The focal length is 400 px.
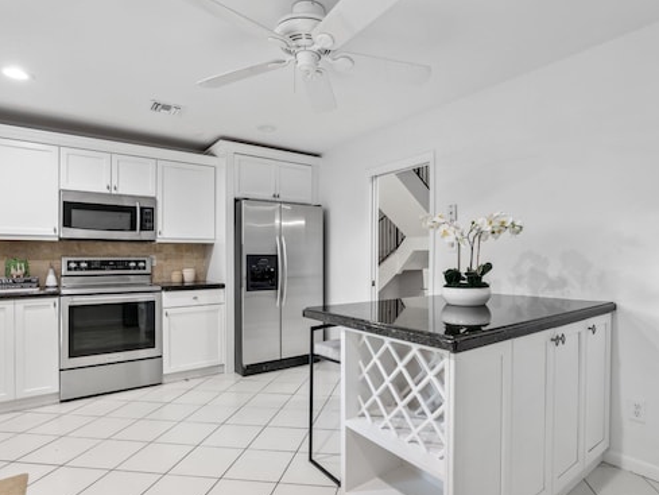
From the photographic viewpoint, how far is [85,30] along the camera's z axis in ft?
7.69

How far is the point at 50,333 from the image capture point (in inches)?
135

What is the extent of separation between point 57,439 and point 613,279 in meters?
3.63

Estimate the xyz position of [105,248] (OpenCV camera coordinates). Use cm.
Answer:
(-219, 2, 418)

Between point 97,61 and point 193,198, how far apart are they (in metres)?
1.69

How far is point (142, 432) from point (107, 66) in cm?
242

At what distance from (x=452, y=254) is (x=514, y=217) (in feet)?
1.98

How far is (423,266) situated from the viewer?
5.46 metres

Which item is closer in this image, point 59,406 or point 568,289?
point 568,289

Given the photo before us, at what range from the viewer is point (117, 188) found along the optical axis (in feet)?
12.8

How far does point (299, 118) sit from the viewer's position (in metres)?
3.65

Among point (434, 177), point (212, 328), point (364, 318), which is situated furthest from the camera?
point (212, 328)

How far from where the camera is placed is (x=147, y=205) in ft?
13.2

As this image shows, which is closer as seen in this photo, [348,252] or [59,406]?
[59,406]

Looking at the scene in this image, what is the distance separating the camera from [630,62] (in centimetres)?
213

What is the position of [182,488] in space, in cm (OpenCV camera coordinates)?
(-74, 124, 208)

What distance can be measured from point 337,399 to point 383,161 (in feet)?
7.36

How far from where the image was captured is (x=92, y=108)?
3526 millimetres

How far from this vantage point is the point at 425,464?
1.38 meters

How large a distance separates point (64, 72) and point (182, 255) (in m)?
2.12

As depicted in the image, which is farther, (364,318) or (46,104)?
(46,104)

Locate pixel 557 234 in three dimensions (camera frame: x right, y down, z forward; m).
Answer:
(1.46, -0.09, 2.43)

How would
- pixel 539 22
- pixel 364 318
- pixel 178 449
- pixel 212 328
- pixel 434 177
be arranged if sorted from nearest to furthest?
pixel 364 318 → pixel 539 22 → pixel 178 449 → pixel 434 177 → pixel 212 328
